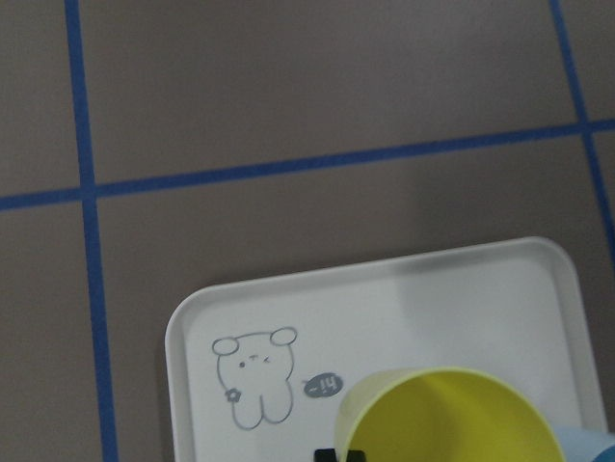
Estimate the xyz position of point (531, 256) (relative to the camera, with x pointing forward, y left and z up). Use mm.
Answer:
(395, -198, -22)

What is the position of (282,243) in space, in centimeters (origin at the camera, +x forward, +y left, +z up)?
(37.2, 2.0, -1.0)

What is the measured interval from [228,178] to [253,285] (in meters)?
0.092

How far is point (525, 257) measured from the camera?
0.394 metres

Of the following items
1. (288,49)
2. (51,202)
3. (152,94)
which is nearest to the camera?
(51,202)

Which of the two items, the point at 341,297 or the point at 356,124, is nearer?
the point at 341,297

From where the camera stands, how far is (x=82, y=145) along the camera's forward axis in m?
0.365

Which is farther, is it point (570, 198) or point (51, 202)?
point (570, 198)

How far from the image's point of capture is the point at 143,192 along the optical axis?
1.196 feet

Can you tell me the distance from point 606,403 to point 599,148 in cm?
23.7

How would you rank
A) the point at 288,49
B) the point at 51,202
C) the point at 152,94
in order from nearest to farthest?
the point at 51,202 < the point at 152,94 < the point at 288,49

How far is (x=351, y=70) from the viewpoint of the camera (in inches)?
16.21

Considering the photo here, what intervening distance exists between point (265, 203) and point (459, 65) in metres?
0.231

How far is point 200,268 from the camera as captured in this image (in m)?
0.359

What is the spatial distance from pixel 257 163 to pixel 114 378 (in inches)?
7.95

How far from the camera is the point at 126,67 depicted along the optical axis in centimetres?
38.2

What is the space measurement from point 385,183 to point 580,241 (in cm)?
19.0

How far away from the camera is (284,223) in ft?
1.234

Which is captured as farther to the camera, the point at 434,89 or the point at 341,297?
the point at 434,89

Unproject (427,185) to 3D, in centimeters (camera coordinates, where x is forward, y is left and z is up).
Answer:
(40.1, -10.7, 4.0)

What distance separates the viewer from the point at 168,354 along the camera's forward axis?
34.2 centimetres

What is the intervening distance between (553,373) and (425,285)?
0.132m

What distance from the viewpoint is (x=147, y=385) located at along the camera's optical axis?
0.336 meters
